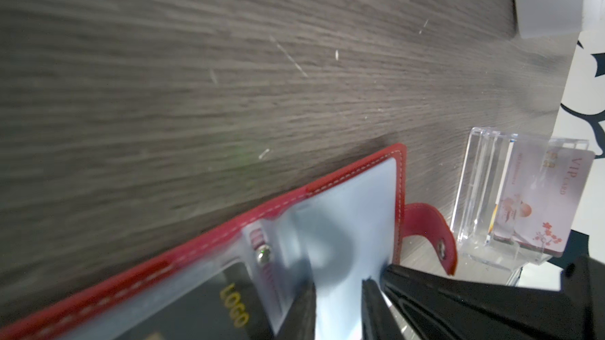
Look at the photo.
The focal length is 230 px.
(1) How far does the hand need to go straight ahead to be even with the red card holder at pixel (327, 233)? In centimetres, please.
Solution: Roughly 0.8 cm
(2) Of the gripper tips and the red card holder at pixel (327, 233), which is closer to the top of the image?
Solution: The red card holder at pixel (327, 233)
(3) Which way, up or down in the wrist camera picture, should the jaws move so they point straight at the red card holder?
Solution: Up
